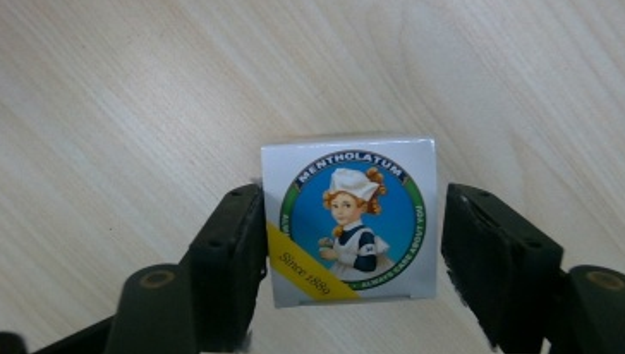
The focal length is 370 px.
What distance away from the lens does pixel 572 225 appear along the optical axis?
163mm

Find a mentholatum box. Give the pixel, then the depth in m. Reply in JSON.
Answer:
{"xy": [351, 219], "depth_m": 0.088}

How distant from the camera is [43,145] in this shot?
0.522ft

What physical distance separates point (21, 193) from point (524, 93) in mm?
218

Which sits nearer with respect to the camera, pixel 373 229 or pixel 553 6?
pixel 373 229

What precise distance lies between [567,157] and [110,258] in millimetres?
205

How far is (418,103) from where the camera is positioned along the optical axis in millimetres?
155

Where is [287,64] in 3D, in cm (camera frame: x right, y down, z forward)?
(-1.0, -4.6, 15.3)

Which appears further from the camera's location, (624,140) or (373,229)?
(624,140)

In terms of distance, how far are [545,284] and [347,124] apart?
102mm

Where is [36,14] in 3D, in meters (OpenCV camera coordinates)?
(-0.109, -0.064, 0.152)

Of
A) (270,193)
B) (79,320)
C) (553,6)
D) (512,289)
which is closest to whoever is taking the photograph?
(512,289)

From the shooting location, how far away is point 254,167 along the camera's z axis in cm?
16.0

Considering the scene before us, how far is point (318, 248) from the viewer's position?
9.0cm

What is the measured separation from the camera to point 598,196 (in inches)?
6.33

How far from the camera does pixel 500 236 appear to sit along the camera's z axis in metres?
0.073

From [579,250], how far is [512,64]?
0.089 meters

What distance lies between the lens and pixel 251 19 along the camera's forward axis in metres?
0.151
